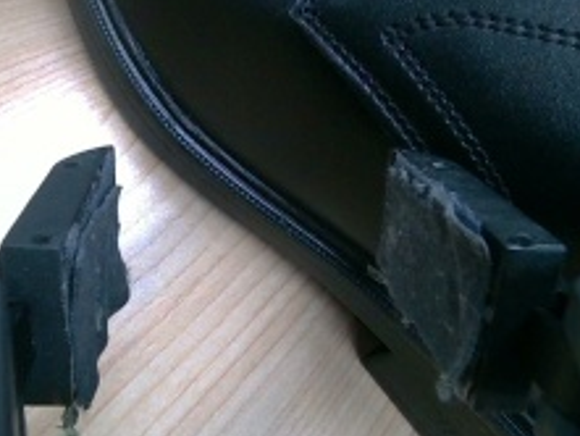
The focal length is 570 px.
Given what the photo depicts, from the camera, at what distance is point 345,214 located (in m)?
0.120

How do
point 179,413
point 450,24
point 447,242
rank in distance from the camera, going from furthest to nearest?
point 179,413
point 450,24
point 447,242

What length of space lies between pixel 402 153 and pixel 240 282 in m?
0.067

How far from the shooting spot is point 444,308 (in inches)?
3.43

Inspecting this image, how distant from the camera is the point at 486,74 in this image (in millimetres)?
104

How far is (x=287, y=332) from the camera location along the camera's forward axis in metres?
0.152

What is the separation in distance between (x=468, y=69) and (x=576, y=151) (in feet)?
0.072

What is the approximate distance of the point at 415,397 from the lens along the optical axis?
0.146m

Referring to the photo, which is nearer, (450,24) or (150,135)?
(450,24)

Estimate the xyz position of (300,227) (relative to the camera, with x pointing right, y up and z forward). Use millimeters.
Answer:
(2, -2, 141)

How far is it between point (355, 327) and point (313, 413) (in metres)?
0.026

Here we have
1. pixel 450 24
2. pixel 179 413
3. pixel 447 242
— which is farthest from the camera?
pixel 179 413

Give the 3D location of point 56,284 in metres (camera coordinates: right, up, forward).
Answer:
(-0.030, -0.009, 0.069)

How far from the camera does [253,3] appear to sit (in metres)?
0.122

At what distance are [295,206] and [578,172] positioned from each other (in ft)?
0.201

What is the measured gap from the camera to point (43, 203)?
0.079m

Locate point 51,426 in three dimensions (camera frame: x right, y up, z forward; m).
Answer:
(-0.052, -0.045, 0.119)

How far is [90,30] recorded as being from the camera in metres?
0.144

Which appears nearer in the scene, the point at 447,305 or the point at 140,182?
the point at 447,305

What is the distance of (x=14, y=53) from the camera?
5.57 inches

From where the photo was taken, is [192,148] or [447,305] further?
[192,148]

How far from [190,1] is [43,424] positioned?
0.101m

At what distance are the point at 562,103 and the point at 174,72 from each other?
8.5 centimetres
